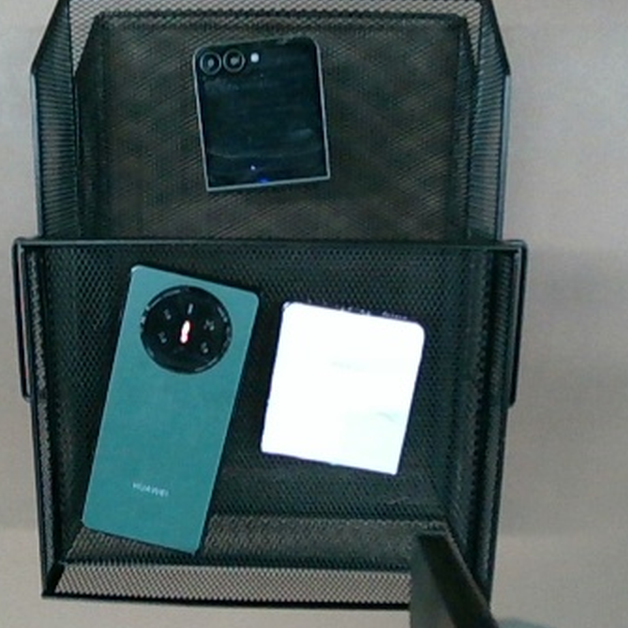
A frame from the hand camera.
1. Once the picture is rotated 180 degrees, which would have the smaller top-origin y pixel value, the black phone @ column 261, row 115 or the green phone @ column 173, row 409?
the green phone
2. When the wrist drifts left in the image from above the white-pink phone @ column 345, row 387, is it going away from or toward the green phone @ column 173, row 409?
toward
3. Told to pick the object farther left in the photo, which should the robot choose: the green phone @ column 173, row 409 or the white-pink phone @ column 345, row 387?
the green phone
